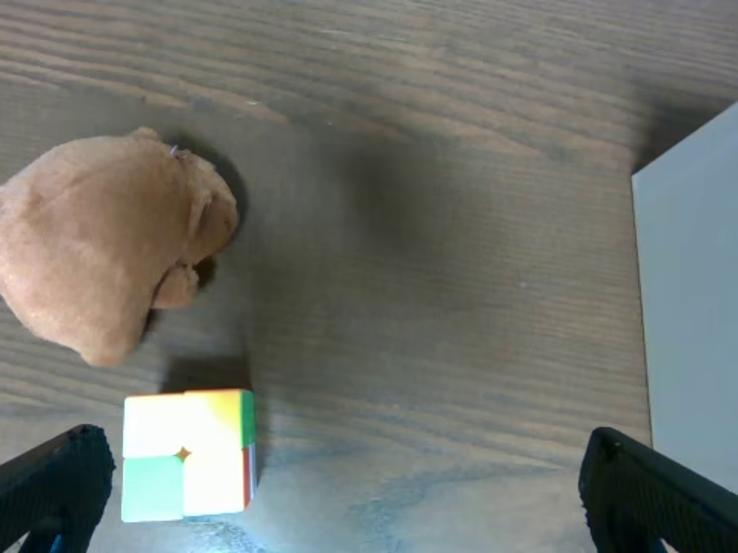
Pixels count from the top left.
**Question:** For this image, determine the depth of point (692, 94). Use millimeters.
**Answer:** Approximately 339 mm.

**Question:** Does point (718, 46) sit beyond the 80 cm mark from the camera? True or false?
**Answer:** False.

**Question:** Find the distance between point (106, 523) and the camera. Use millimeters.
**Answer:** Point (106, 523) sits about 235 mm away.

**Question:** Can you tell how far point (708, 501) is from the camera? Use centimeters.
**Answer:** Around 6.7 cm.

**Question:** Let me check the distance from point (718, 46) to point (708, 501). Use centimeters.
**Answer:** Straight line: 39.1 cm.

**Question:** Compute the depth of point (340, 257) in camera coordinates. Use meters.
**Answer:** It's 0.282 m away.

